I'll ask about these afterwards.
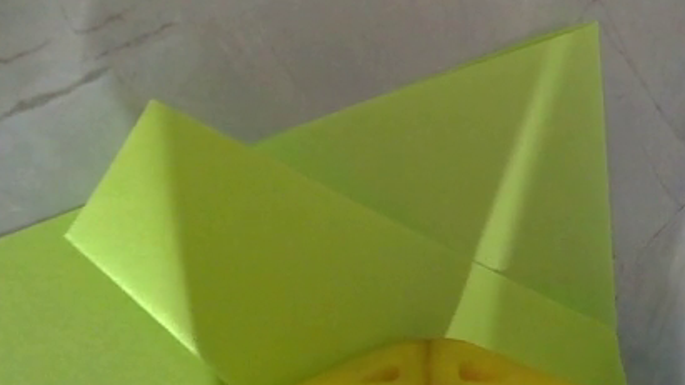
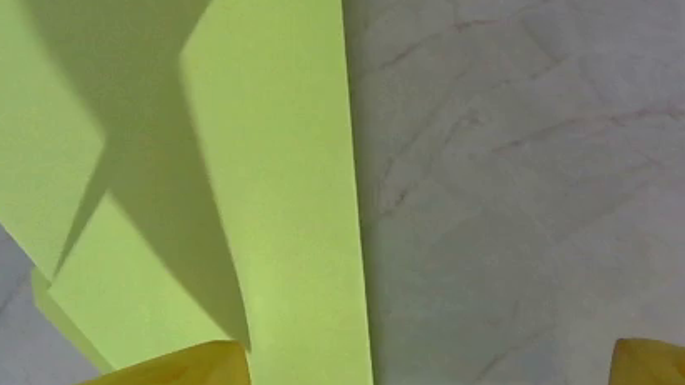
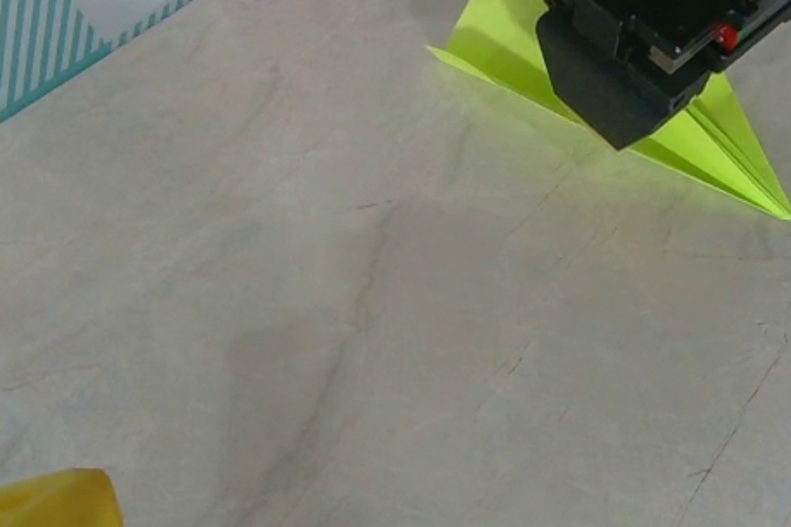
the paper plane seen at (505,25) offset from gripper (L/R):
2.8 cm right
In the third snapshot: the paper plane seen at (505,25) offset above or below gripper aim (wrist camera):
2.3 cm up
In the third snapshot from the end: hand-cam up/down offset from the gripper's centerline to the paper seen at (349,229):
2.6 cm up
